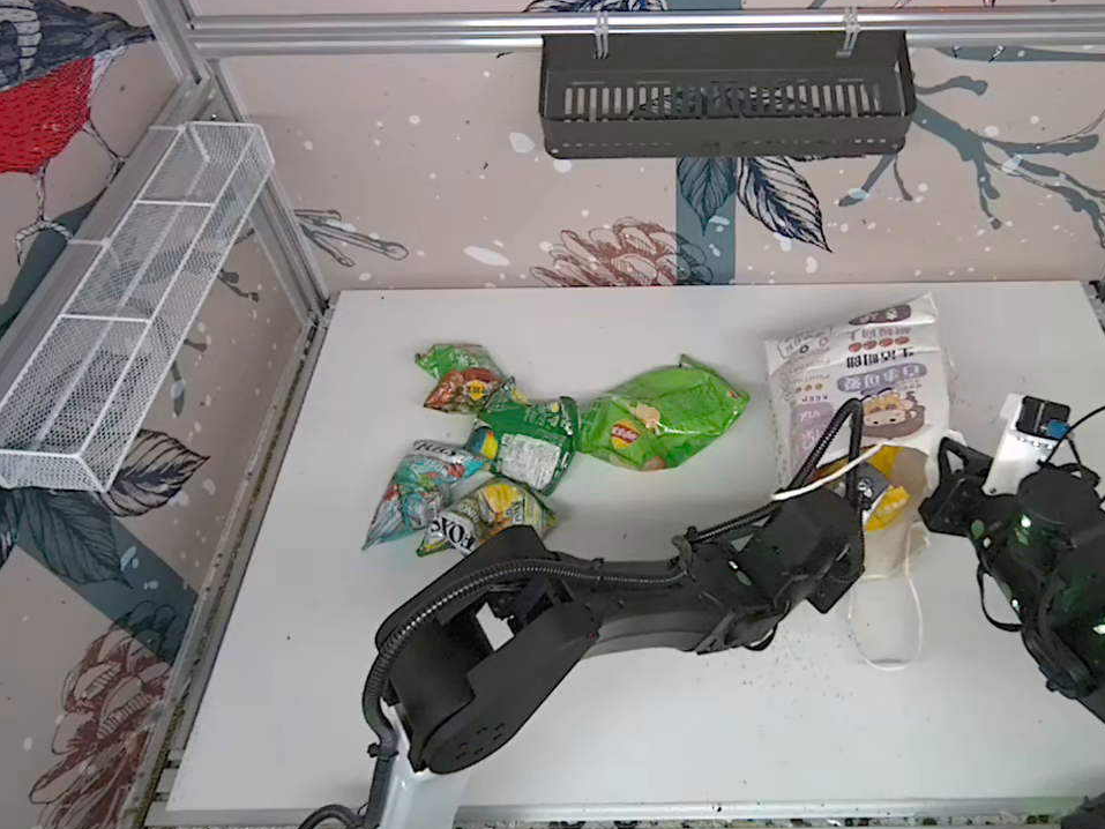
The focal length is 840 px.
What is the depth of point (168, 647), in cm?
92.4
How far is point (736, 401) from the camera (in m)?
1.006
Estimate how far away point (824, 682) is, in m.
0.867
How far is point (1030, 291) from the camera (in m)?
1.230
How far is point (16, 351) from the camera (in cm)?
69.0
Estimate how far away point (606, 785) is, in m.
0.815
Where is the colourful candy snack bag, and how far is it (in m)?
(415, 491), 0.949 m
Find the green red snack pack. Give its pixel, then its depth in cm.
(464, 376), 105.6 cm
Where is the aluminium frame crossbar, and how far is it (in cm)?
(1047, 25), 94.8 cm
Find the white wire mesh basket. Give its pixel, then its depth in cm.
(60, 427), 70.0 cm
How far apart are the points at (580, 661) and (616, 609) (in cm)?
5.6
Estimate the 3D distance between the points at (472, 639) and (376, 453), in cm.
59.6
